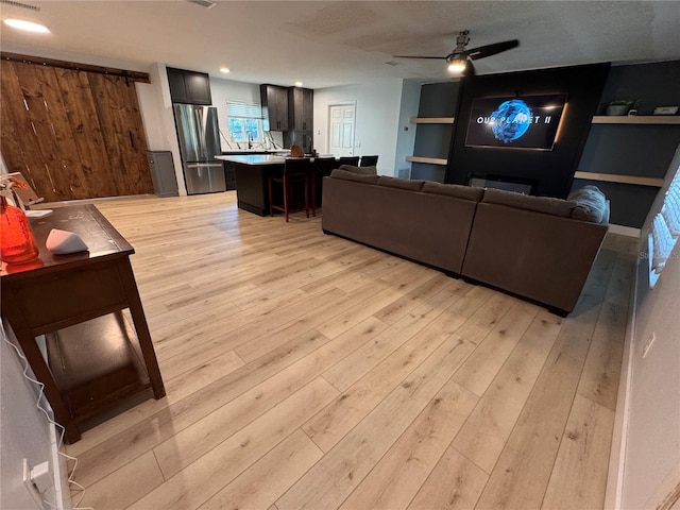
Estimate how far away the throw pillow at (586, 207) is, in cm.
214.1
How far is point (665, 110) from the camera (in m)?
3.734
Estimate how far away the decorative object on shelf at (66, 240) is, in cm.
103.6
